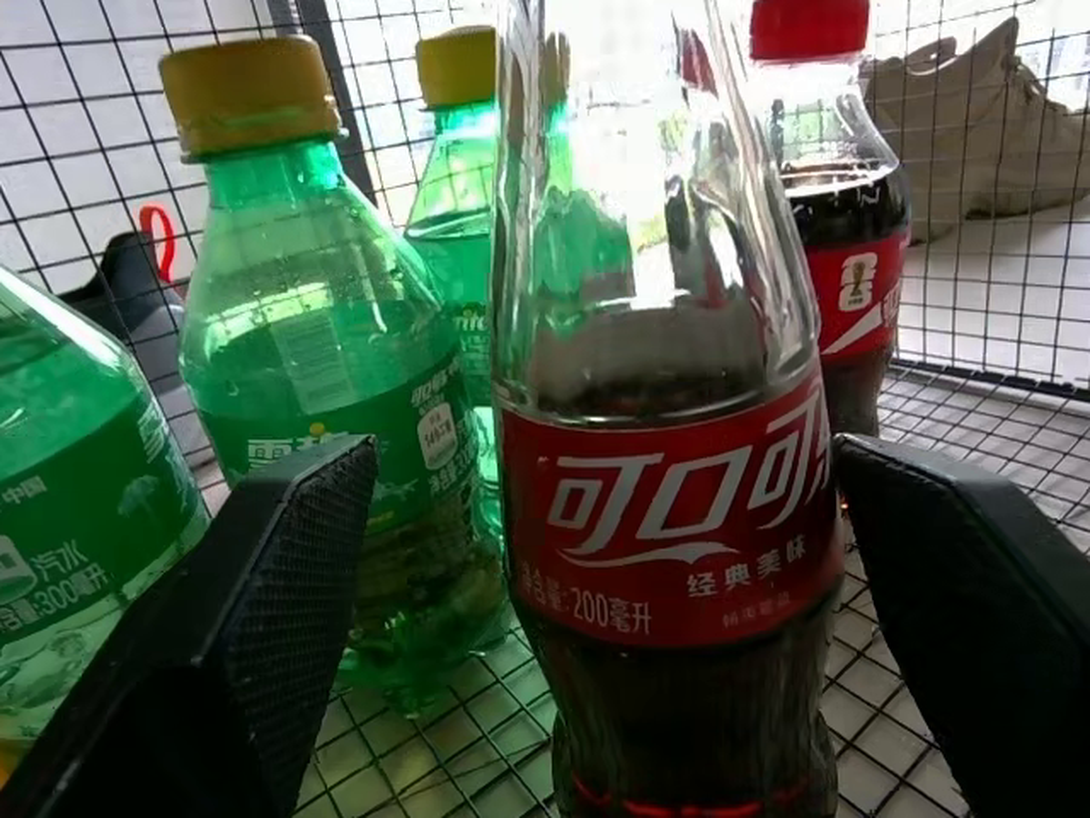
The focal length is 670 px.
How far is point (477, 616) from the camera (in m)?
0.182
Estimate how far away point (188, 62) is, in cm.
12.0
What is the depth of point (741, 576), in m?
0.082
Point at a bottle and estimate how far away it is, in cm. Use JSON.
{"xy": [675, 549], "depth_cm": 8.1}
